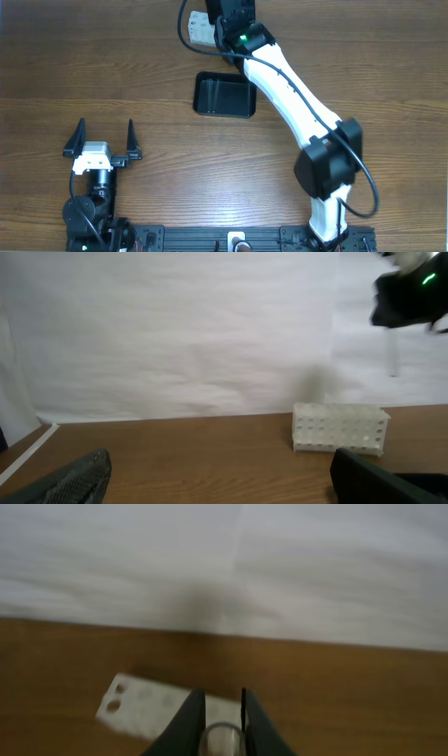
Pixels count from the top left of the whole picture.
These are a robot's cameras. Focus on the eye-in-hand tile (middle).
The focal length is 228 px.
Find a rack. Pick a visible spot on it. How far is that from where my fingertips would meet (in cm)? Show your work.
Where the fingertips would meet: at (219, 462), depth ≈ 9.6 cm
Rack: at (338, 429), depth ≈ 48.4 cm
Forward = object depth - fingertip depth = 48.4 - 9.6 = 38.8 cm
Right of the fingertips ≈ 25.8 cm
Down from the fingertips ≈ 7.3 cm
Straight-line distance = sqrt(forward^2 + right^2 + down^2) = sqrt(38.8^2 + 25.8^2 + 7.3^2) = 47.2 cm
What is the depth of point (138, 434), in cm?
62.0
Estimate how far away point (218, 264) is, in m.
0.57
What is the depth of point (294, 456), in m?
0.49
